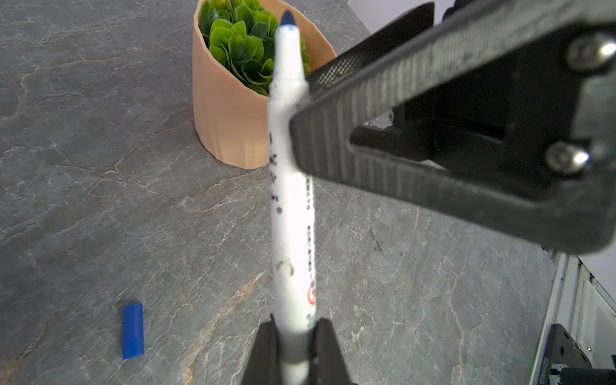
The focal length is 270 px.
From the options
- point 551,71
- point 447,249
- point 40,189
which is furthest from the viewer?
point 447,249

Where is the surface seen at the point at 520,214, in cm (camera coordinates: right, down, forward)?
(5.1, 0.5, 6.9)

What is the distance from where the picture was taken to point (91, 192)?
0.226 metres

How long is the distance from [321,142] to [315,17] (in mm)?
560

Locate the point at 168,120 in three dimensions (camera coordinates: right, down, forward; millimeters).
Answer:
(-155, -75, 289)

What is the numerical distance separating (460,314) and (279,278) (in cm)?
37.6

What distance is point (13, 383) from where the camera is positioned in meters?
0.164

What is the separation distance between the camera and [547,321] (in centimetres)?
45.8

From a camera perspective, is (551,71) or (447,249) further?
(447,249)

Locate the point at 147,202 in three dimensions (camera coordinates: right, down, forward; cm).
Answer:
(-15.1, 0.8, 24.5)

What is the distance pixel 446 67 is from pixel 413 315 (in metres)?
0.333

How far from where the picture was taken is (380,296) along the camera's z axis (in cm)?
32.7

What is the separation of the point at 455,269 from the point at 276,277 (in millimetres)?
397

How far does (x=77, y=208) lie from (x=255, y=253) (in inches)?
6.29

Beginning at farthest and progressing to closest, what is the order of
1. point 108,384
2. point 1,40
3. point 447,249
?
point 447,249, point 1,40, point 108,384

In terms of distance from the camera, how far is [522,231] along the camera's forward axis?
71mm

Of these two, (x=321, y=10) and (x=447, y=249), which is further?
(x=321, y=10)

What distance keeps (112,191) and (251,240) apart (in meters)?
0.135

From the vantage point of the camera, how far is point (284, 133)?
7.7 centimetres

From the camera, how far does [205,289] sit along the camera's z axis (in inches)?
9.41

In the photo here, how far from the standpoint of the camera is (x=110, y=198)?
231mm

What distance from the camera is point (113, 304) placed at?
0.204 m

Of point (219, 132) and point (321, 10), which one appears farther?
point (321, 10)
